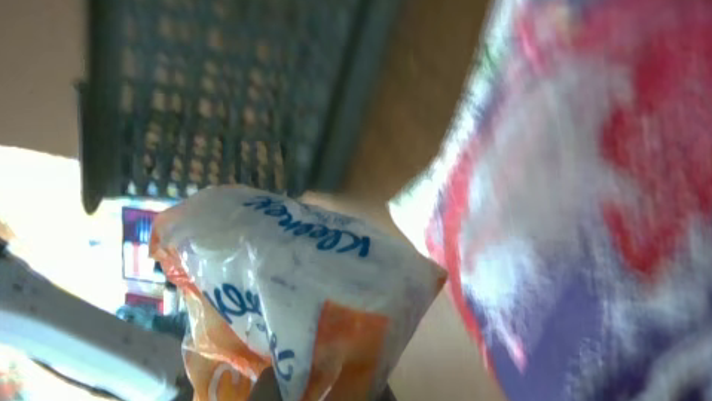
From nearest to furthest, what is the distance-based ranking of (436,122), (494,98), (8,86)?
1. (494,98)
2. (436,122)
3. (8,86)

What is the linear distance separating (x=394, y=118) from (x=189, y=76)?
0.198 m

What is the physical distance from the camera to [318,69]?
1.603 feet

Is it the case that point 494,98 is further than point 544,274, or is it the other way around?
point 494,98

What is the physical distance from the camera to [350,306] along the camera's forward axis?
69mm

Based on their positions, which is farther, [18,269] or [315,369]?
[18,269]

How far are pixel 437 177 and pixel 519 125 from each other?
0.092 m

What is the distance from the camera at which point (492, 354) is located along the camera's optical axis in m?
0.173

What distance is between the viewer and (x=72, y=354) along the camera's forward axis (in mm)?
401

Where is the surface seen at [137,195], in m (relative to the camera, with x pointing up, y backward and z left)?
(0.006, -0.504, 0.237)

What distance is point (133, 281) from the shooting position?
8.673 ft

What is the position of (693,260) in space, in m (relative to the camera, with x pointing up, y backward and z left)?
(-0.014, -0.114, -0.075)

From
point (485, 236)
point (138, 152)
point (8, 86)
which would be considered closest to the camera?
point (485, 236)

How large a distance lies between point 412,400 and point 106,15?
393 mm

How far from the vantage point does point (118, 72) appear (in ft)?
1.396

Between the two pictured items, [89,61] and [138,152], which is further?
[138,152]

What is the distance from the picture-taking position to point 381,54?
501mm

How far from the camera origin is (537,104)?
0.156 metres

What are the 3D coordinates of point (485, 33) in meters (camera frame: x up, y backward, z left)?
(0.106, -0.319, -0.082)

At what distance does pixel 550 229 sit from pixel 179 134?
420 millimetres

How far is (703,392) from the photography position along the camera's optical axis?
135 millimetres

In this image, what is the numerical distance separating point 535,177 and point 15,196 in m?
2.828

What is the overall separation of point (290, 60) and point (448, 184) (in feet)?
0.996
